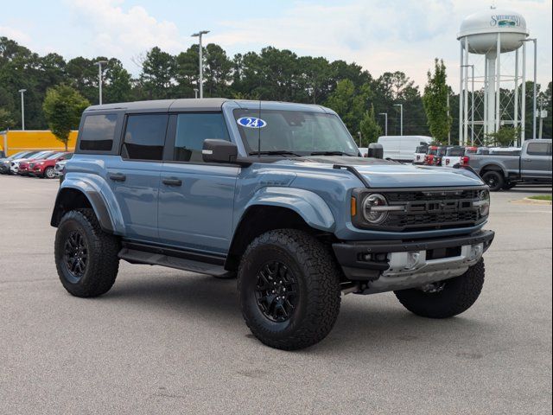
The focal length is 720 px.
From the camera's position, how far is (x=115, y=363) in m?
5.21

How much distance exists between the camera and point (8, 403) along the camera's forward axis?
4.41 metres

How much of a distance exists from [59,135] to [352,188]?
56787mm

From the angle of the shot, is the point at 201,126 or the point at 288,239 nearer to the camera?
the point at 288,239

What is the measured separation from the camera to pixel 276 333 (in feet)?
18.3

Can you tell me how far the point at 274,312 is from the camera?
5.73 meters

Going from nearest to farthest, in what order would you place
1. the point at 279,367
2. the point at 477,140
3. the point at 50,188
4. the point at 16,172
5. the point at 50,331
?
the point at 279,367 < the point at 50,331 < the point at 50,188 < the point at 16,172 < the point at 477,140

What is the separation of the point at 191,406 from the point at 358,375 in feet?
4.12

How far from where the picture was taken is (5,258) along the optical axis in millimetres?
10164

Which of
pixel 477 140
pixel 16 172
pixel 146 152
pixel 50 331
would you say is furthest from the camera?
pixel 477 140

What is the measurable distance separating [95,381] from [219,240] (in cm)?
187

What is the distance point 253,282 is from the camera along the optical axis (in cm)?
583

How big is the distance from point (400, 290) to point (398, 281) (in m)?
1.53

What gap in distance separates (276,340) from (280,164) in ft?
4.68

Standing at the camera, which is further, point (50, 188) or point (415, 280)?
point (50, 188)

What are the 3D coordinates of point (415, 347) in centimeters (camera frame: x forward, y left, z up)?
(573, -110, -112)

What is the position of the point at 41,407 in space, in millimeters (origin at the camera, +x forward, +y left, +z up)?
(4336, 1412, -1204)

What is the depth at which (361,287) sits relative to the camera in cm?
557

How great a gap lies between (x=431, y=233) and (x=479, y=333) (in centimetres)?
118

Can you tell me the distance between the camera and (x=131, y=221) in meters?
7.18

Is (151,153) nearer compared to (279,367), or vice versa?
(279,367)

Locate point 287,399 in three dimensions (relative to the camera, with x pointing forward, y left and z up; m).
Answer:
(4.49, -0.07, -1.20)

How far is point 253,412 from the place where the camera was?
4.27 meters
